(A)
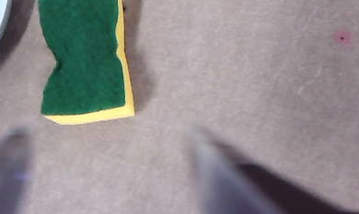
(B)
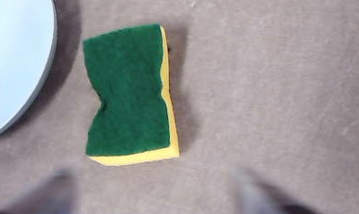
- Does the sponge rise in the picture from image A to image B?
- No.
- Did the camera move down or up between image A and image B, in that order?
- Up.
